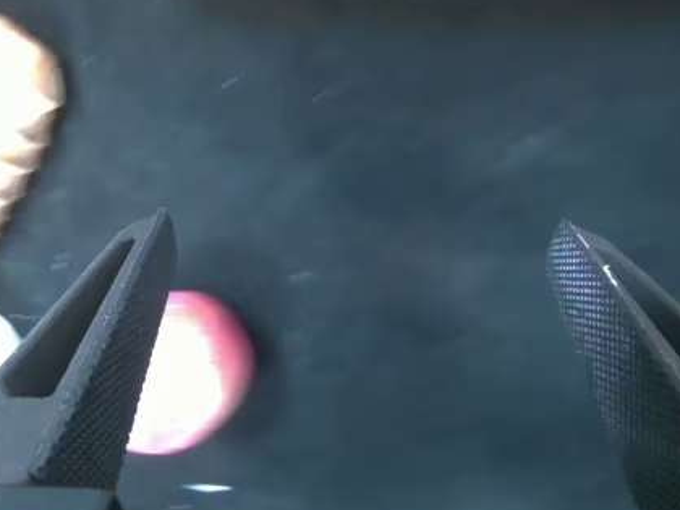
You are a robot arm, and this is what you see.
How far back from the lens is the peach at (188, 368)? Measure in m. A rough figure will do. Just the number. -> 0.22
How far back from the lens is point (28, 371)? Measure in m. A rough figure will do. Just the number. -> 0.08
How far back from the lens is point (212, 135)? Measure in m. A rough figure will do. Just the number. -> 0.25
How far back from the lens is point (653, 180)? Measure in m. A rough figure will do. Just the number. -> 0.23
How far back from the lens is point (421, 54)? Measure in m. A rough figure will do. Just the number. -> 0.24
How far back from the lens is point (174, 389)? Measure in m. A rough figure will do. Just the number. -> 0.22
